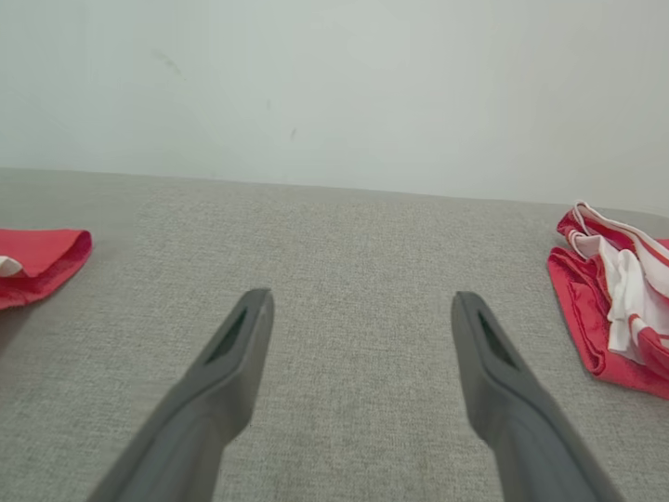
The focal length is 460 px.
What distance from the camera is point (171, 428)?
0.075 meters

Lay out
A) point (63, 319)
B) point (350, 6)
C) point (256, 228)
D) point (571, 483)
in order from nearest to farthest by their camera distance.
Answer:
1. point (571, 483)
2. point (63, 319)
3. point (256, 228)
4. point (350, 6)

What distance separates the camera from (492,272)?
29.9 cm

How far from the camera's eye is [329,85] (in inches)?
22.38

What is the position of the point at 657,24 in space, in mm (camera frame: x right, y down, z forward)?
(371, -260, 487)

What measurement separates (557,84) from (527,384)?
563 millimetres

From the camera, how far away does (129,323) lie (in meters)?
0.246

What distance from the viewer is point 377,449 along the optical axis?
0.191m

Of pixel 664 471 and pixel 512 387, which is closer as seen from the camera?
pixel 512 387

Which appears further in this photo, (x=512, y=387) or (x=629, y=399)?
(x=629, y=399)

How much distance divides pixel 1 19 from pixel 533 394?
0.742 meters

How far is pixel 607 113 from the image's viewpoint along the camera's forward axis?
21.40 inches

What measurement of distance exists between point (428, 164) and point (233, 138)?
0.262m

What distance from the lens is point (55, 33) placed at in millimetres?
578

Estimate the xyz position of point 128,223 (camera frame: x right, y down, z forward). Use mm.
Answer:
(-146, -20, 337)

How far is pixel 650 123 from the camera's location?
54.2 centimetres

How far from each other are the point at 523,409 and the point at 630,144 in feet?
2.037

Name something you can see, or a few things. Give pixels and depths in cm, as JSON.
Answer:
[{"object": "bench", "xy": [369, 221], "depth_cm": 35.6}]
